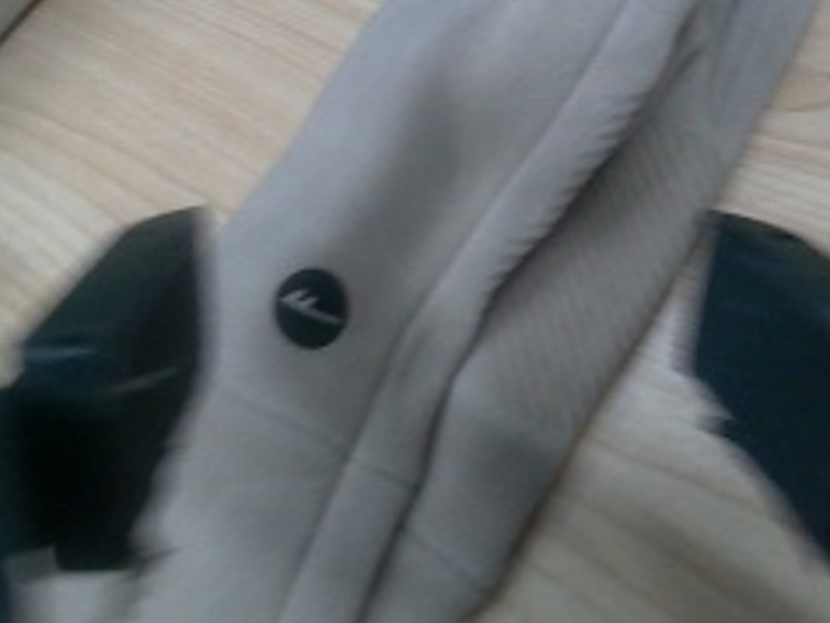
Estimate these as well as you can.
Q: Across, is the small round black logo seen at (x=309, y=309) bigger than 0.025m?
A: No.
Q: Distance of the small round black logo seen at (x=309, y=309) from the lens? Roughly is fine.
A: 0.14m.
Q: How much distance separates the camera from the glove seen at (x=509, y=208)? Roughly is fine.
A: 0.16m.
